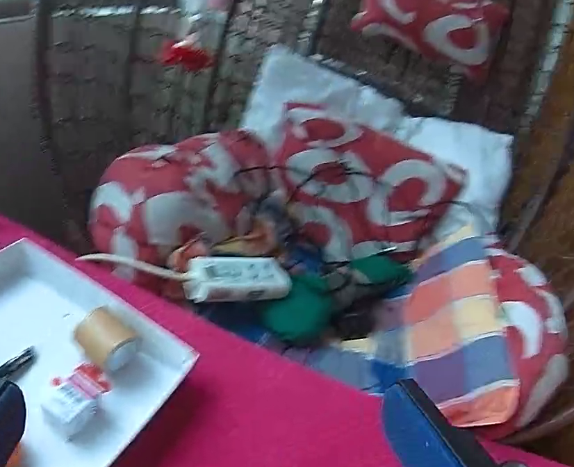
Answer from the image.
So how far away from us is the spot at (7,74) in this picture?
22.2 inches.

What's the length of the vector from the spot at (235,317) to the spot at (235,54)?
They're about 22.0 inches apart.

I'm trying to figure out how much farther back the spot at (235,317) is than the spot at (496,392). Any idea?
Looks like 4.4 inches.

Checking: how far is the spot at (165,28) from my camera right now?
It's 26.3 inches away.

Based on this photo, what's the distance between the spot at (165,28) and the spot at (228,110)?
Straight line: 9.1 inches.

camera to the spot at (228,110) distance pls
Depth: 33.5 inches.

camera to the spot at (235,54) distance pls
Estimated at 32.7 inches.

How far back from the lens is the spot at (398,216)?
Roughly 31.3 inches.

